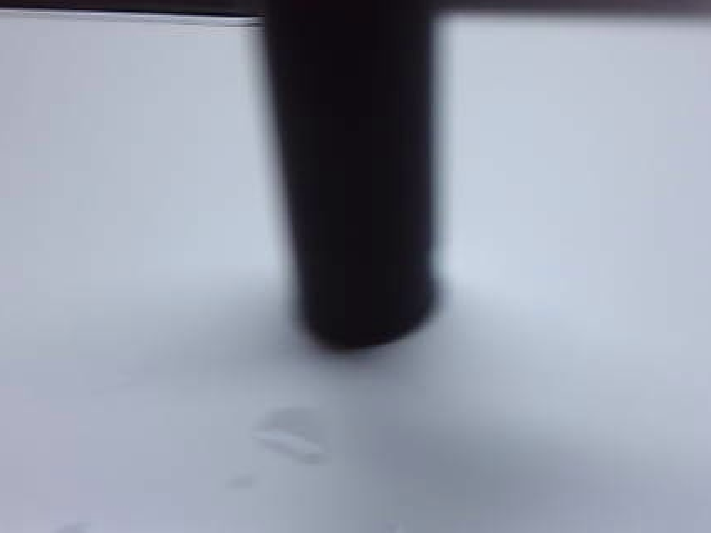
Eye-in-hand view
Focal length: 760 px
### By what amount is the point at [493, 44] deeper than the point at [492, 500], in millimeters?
around 300 millimetres

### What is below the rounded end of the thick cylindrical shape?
a pale, smooth surface

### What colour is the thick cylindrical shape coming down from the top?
black

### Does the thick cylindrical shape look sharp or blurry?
blurry

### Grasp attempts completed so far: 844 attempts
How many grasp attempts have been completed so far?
844 attempts

